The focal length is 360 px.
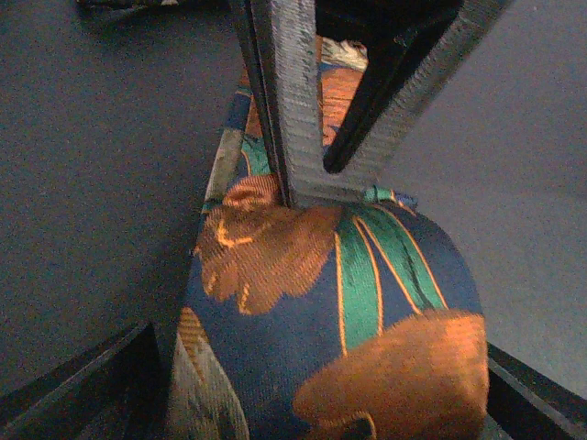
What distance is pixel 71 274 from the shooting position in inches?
4.31

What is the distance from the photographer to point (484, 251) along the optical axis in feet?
0.460

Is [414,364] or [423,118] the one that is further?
[423,118]

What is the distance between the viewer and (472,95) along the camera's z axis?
0.208m

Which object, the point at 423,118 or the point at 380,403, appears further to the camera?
the point at 423,118

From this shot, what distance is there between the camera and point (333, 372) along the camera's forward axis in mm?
64

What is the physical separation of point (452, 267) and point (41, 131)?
156 millimetres

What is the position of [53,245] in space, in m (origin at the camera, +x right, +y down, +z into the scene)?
(-0.077, 0.007, 0.114)

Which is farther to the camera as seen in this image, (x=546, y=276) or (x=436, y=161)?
(x=436, y=161)

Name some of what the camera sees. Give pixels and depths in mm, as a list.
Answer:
- roll (349, 313): 67 mm

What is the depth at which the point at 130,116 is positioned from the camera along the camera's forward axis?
0.154 metres

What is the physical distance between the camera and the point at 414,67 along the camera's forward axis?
8.9 centimetres

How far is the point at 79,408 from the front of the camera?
0.061 meters

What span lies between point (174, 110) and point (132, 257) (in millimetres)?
76

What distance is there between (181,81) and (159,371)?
0.136m

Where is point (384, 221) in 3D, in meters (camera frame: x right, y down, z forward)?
(0.020, 0.000, 0.080)

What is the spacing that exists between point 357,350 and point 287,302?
1.5 centimetres

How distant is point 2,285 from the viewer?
0.342 ft
